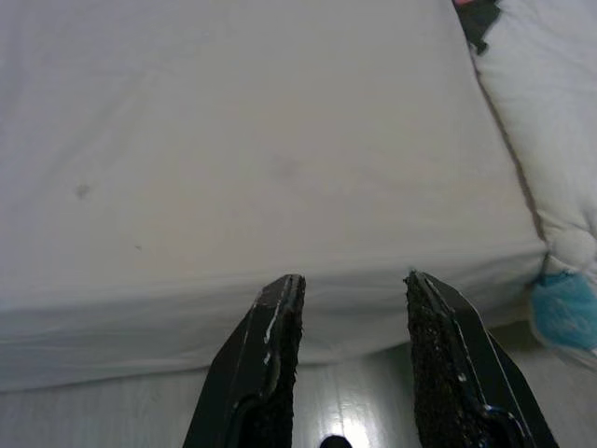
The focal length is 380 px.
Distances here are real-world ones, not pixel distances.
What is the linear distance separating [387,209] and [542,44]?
26.6 centimetres

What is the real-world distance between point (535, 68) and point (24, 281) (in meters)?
0.552

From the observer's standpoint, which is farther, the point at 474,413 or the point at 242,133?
the point at 242,133

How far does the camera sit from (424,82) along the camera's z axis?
0.441m

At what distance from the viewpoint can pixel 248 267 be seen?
35.0 cm

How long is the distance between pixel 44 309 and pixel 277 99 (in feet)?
1.032

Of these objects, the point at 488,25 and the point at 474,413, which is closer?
the point at 474,413

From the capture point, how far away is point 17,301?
0.341m

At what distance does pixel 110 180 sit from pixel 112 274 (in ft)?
0.329

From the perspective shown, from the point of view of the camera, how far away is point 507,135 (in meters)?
0.406

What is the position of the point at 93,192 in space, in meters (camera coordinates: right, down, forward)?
(-0.206, -0.032, 0.377)

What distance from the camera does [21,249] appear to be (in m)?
0.350

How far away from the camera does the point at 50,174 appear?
386mm

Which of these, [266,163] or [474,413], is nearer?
[474,413]

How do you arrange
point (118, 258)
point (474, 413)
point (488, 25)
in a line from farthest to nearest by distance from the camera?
point (488, 25), point (118, 258), point (474, 413)

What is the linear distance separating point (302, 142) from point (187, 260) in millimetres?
171

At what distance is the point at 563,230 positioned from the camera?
354 mm

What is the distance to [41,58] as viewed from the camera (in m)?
0.460

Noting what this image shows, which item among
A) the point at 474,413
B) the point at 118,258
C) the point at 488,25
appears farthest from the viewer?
the point at 488,25

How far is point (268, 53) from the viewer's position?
46.7cm

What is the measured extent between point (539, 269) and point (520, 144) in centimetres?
12.9

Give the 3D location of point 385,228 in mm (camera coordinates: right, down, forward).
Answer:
(80, 3, 366)

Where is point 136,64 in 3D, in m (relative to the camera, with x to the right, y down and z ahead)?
(-0.198, -0.193, 0.456)
